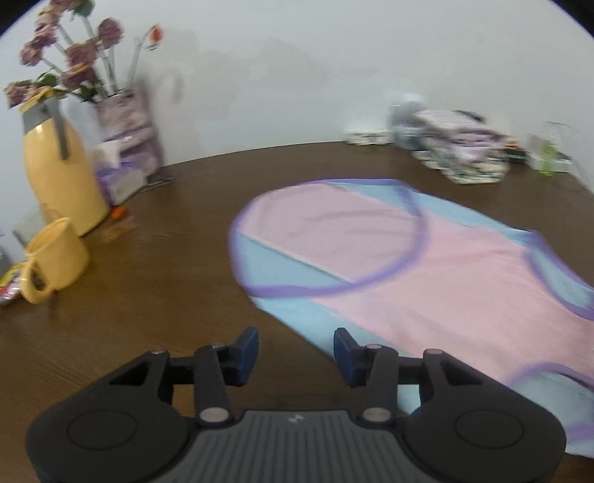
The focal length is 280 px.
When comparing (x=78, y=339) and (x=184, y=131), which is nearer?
(x=78, y=339)

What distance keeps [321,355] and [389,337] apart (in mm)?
58

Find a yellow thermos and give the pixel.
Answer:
(56, 178)

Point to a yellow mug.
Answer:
(56,260)

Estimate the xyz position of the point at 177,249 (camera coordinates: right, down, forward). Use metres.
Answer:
(-0.159, -0.026, 0.343)

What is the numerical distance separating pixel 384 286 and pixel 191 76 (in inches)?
25.65

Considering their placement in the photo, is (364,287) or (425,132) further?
(425,132)

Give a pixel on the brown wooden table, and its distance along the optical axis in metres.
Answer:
(167, 297), 0.278 metres

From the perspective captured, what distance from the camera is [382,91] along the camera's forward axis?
52.4 centimetres

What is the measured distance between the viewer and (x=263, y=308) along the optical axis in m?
0.25

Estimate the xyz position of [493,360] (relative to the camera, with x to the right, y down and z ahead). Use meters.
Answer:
(0.162, 0.075, 0.174)

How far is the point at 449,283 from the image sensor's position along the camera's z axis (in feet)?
0.79

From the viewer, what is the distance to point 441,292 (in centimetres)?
23.6

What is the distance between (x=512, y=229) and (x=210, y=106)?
2.239 ft

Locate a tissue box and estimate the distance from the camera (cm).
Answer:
[123, 178], 50.0 cm

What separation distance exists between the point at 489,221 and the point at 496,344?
21.0 centimetres

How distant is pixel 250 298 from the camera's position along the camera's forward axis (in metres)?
0.27

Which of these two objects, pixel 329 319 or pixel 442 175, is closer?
pixel 329 319

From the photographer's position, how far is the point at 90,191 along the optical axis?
42.4 cm

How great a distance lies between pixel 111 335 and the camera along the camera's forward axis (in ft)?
0.80

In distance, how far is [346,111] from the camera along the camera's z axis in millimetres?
569
